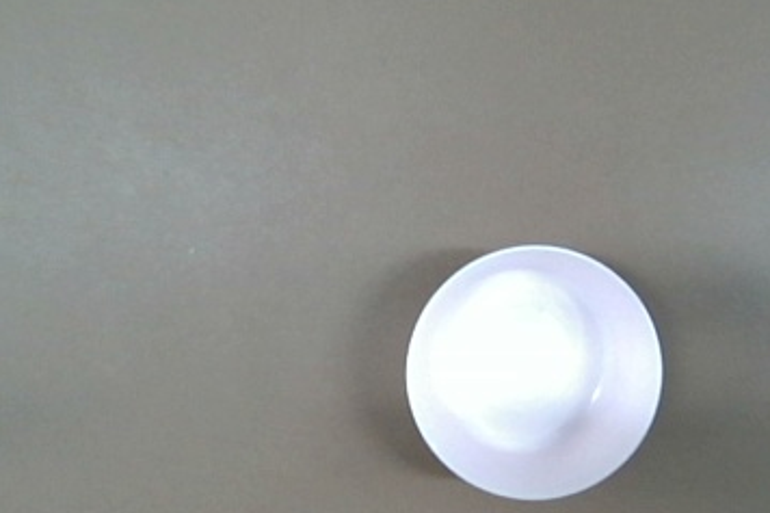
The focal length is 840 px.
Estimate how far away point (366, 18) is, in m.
0.42
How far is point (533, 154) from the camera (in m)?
0.43
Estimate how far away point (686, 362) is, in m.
0.44
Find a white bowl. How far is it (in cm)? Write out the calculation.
Pixel: (535, 358)
Edge pixels: (407, 372), (660, 372)
Apparent size = 660 − 407 = 253 px
True size ≈ 12.6 cm
Distance = focal length × true size / apparent size = 840 × 12.6 / 253 = 41.8 cm
